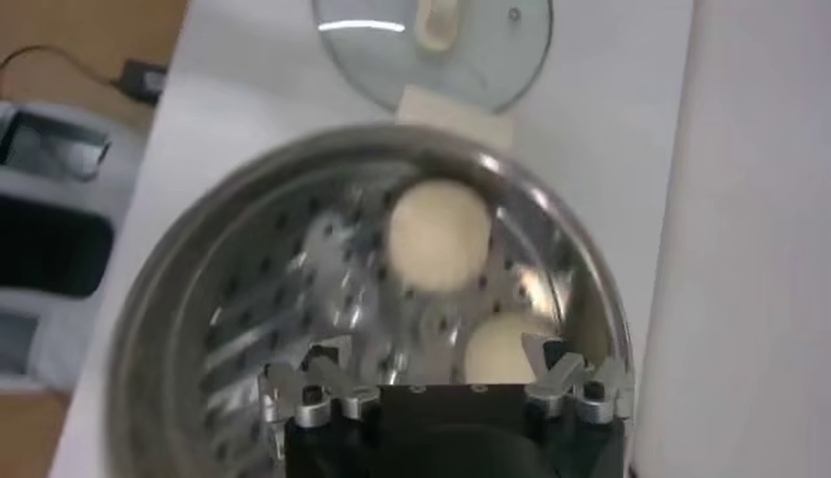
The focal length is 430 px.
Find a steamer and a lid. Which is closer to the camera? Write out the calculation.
Steamer: at (195, 279), depth ≈ 27.7 cm
Lid: at (494, 52), depth ≈ 50.2 cm
Depths: 27.7 < 50.2
Closer: steamer
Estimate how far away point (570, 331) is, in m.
0.30
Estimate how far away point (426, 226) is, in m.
0.29
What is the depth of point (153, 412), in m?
0.25
